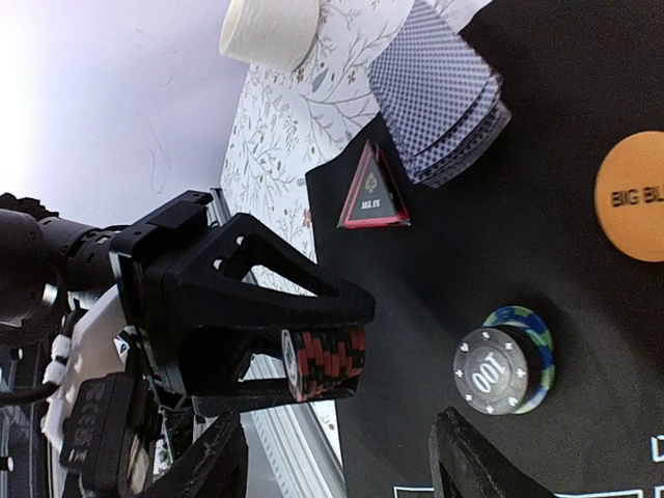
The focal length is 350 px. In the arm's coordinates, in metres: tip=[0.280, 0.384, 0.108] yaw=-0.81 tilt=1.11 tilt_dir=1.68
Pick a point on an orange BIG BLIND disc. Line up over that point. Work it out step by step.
Orange BIG BLIND disc: at (630, 176)
Going straight down, the gripper lands at: (487, 381)
Offset right in the picture ≈ 0.063 m
Offset up in the picture ≈ 0.076 m
Picture right, in the arm's axes = (cos(yaw), sin(yaw)) = (cos(-0.81), sin(-0.81)) = (0.689, -0.724)
Picture up, in the arm's axes = (-sin(yaw), cos(yaw)) = (0.724, 0.689)
Move = offset right · picture right + offset up · picture up = 0.063 · (0.689, -0.724) + 0.076 · (0.724, 0.689) = (0.098, 0.007) m
New position = tip + move = (0.280, 0.384) + (0.098, 0.007) = (0.378, 0.391) m
Distance to move = √(0.098² + 0.007²) = 0.098 m
Lined up before moving (within 0.02 m)? 0.098 ≥ 0.02, so no
